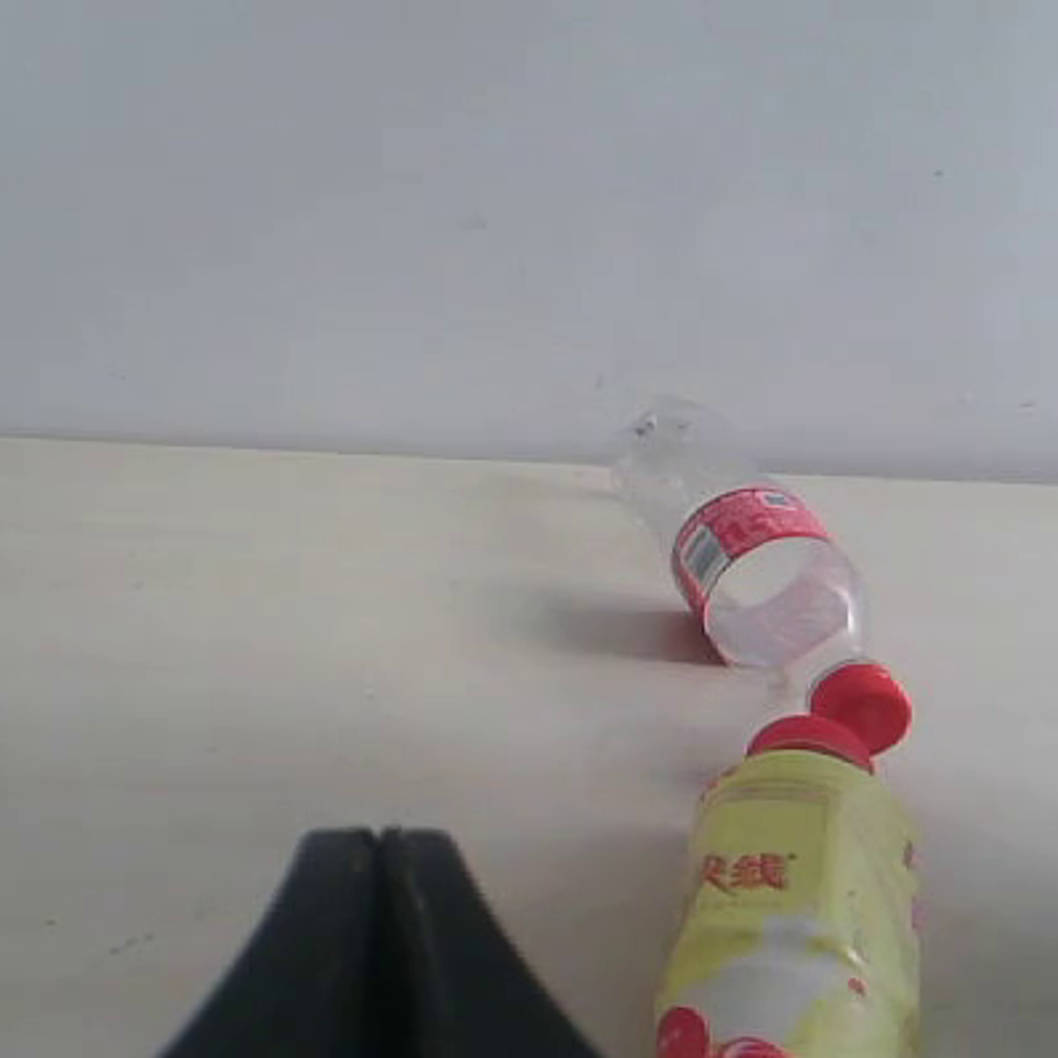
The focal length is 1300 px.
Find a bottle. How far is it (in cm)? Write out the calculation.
Position in the image: (790, 976)
Opposite edges: (659, 997), (917, 995)
Apparent size = √((917 − 659)² + (997 − 995)²) = 258 px
Real size ≈ 6.3 cm
Depth = focal length × real size ÷ apparent size = 1300 × 6.3 ÷ 258 = 31.7 cm
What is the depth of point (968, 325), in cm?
71.2
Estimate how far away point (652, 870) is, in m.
0.429
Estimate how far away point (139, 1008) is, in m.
0.359
